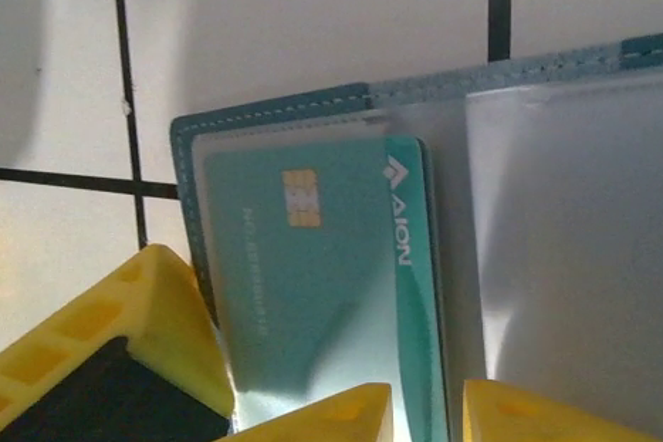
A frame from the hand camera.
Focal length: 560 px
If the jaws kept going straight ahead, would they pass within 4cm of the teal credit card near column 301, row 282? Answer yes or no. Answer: Yes.
